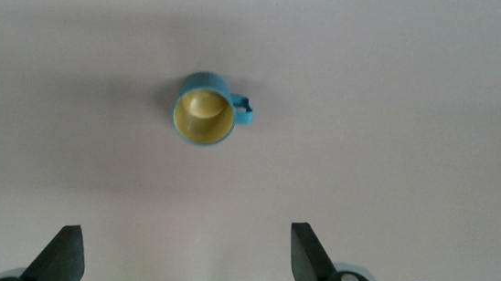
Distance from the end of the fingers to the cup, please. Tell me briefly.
It's 38.2 centimetres.
